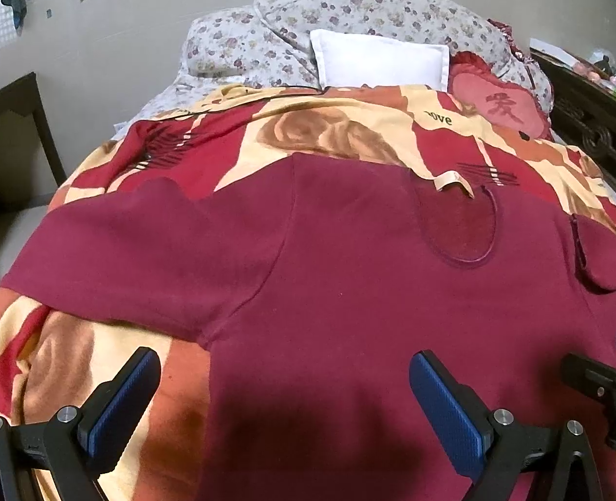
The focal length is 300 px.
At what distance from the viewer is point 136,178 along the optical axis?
292mm

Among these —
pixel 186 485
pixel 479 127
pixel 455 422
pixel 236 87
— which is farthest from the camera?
pixel 236 87

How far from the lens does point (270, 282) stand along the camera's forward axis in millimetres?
209

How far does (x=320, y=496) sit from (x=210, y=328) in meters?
0.12

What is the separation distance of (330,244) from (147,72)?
4.246 ft

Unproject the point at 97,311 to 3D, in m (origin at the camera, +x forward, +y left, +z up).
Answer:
(0.176, 0.152, -0.042)

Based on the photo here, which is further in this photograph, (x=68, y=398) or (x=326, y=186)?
(x=326, y=186)

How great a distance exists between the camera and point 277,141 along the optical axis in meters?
0.35

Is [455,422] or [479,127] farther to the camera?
[479,127]

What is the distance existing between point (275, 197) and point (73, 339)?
0.20m

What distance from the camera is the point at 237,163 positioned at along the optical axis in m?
0.32

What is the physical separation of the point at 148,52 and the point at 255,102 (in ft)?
3.19

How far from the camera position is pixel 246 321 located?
7.35 inches

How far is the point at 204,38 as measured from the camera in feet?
2.29

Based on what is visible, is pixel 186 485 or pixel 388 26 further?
pixel 388 26

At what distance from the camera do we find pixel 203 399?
161 millimetres

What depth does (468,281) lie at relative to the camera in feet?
0.74

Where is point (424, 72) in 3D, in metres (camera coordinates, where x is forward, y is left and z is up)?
(0.700, -0.338, 0.509)

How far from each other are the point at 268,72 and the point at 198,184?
648 mm

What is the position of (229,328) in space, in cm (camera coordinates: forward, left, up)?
(18.1, 4.9, -4.9)

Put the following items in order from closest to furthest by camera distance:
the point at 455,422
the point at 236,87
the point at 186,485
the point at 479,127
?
1. the point at 455,422
2. the point at 186,485
3. the point at 479,127
4. the point at 236,87

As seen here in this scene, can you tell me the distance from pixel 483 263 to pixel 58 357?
354 mm

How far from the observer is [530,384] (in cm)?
16.5
